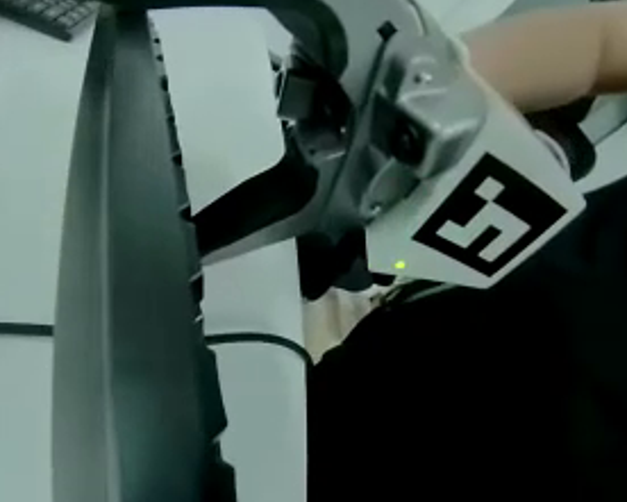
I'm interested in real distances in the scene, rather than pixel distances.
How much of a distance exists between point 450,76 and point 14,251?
0.742ft

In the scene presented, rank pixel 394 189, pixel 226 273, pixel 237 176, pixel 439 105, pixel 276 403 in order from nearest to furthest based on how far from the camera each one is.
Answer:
pixel 439 105, pixel 394 189, pixel 276 403, pixel 226 273, pixel 237 176

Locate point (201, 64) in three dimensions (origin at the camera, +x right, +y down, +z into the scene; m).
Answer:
(-0.140, -0.272, 0.472)

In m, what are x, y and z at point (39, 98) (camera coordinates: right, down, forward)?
(-0.215, -0.149, 0.235)

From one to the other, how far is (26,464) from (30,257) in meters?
0.12

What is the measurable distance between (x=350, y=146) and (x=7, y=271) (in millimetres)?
185

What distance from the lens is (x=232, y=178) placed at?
33.4 centimetres

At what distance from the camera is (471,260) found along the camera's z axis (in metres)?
0.18

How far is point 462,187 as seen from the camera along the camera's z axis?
15.3cm

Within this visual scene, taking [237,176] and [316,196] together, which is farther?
[237,176]

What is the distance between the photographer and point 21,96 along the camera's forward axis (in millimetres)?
224

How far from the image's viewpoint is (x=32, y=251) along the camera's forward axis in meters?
0.16

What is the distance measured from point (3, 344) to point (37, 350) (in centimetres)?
1.8

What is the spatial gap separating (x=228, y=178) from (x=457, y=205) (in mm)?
226

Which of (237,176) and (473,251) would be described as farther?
(237,176)

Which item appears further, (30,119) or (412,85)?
(30,119)

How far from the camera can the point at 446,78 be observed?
0.450 ft

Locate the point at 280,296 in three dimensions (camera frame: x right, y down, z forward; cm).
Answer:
(-2.5, 3.6, 27.7)

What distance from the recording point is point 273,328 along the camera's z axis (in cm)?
25.2

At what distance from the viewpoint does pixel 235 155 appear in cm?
36.2

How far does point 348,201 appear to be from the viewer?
0.19m

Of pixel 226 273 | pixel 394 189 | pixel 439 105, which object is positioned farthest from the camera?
pixel 226 273

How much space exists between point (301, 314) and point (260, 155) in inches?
7.91
